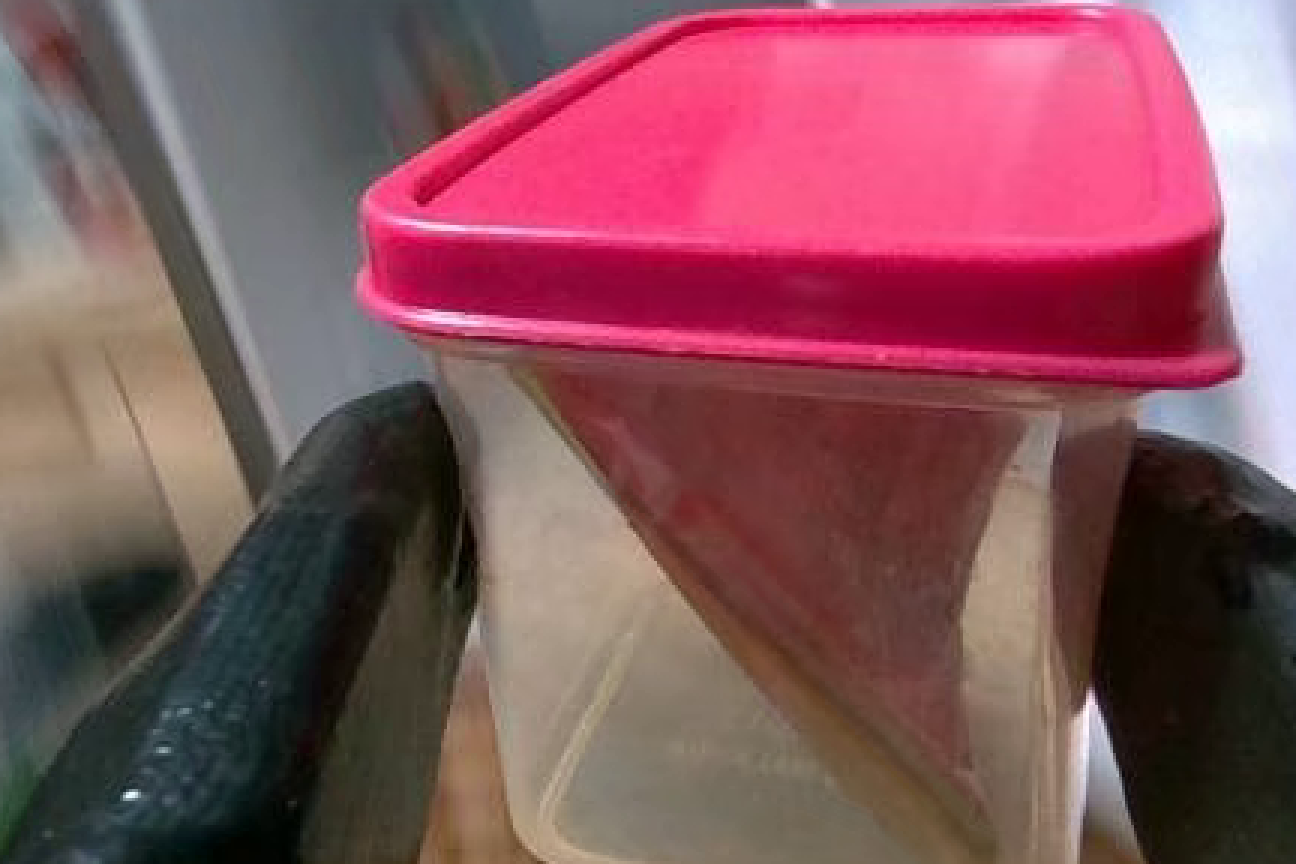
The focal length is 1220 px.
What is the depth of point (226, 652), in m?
0.064
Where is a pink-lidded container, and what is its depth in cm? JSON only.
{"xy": [796, 307], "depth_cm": 7.4}
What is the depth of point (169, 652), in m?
0.065
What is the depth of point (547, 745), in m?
0.112
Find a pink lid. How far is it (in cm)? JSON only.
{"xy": [937, 190], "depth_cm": 8.2}
